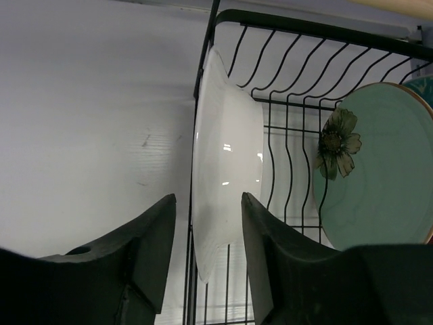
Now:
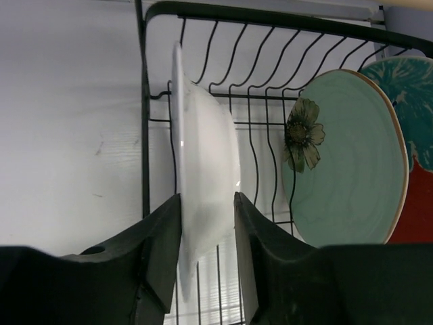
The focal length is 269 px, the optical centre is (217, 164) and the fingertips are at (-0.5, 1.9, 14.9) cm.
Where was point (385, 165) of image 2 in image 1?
[424, 175]
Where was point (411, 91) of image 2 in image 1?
out of view
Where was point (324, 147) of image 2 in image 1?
[359, 156]
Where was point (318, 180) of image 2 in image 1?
[350, 187]
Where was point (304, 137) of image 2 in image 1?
[338, 145]
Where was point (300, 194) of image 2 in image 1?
[331, 200]
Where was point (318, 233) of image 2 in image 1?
[346, 238]
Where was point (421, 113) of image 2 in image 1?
out of view
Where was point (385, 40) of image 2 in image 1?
[429, 57]
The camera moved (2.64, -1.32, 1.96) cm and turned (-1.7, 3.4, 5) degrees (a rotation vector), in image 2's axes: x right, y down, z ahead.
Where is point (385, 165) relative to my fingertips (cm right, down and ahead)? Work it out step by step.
Same point in image 1: (424, 175)
Lens distortion: too large to triangulate
Depth ~ 21.3 cm
Right of the camera ~ 13.5 cm
Down from the camera ~ 0.1 cm
Offset = (right, down, depth) - fingertips = (13.5, 0.1, 21.3) - (-0.5, 1.9, 14.9) = (14.0, -1.8, 6.4) cm
Would closing now pinch that exact spot? no
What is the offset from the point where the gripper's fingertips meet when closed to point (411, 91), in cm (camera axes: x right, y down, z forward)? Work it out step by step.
Same point in image 1: out of view, so can't triangulate
Depth ~ 26.3 cm
Right of the camera ~ 19.3 cm
Down from the camera ~ -7.2 cm
Offset = (right, down, depth) - fingertips = (19.3, -7.2, 26.3) - (-0.5, 1.9, 14.9) = (19.8, -9.1, 11.4) cm
Would closing now pinch that exact spot? no
